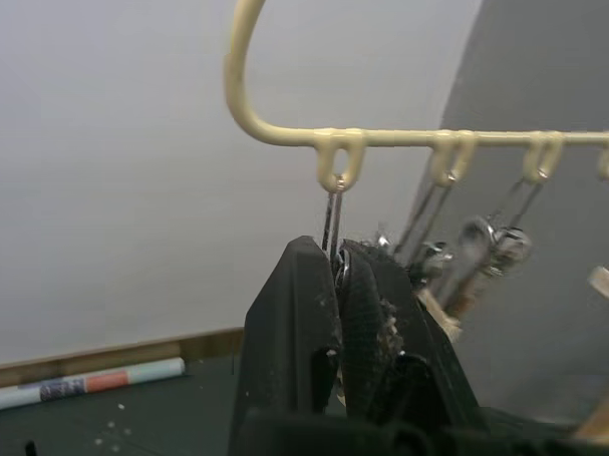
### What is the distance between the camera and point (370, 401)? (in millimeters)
around 66 millimeters

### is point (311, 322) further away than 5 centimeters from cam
yes

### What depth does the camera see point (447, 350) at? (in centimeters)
around 6.7 centimeters

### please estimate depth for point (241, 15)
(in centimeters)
around 10.3 centimeters

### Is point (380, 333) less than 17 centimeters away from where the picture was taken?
yes

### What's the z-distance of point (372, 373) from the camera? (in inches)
around 2.6 inches

